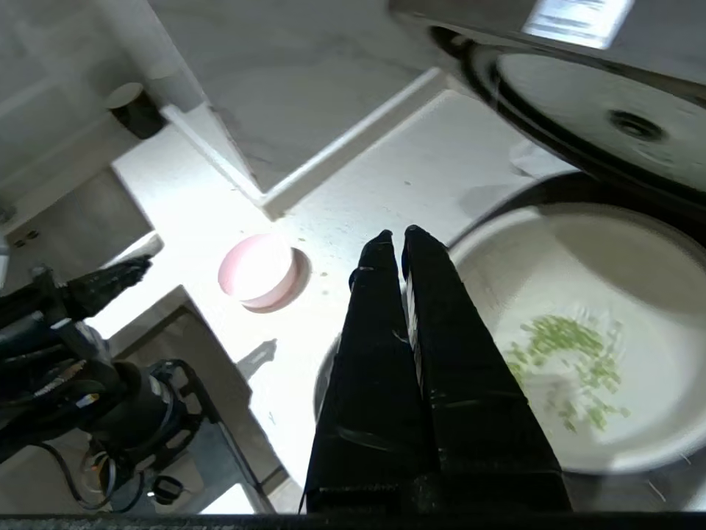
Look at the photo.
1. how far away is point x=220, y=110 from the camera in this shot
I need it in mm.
668 mm
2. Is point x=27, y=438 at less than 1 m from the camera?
Yes
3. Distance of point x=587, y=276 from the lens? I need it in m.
0.460 m
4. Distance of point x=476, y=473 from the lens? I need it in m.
0.066 m
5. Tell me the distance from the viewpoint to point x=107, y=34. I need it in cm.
105.1 cm
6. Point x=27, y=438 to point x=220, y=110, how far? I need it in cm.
45.1 cm
